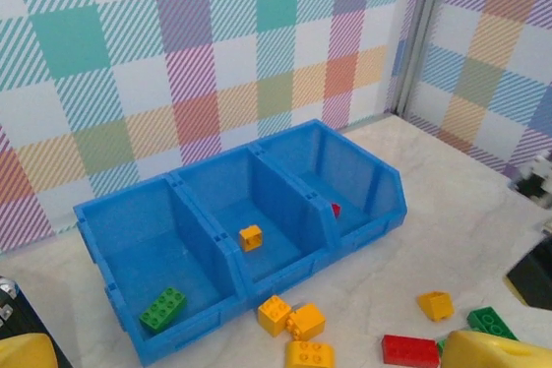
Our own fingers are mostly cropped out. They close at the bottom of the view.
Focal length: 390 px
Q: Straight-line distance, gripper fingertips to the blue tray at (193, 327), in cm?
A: 40.8
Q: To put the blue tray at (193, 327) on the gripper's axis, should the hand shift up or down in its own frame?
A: down
